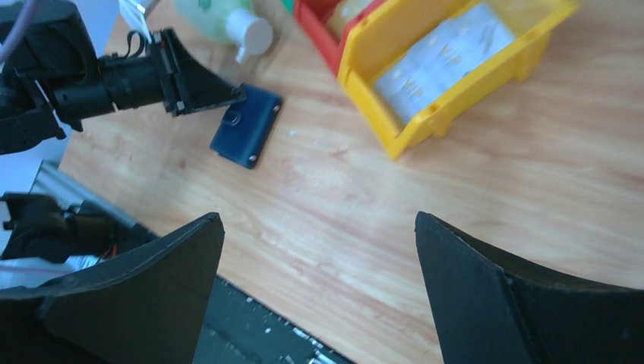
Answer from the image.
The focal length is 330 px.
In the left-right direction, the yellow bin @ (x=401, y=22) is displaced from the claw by 3.4 in right.
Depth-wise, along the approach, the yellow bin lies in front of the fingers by 9.6 in.
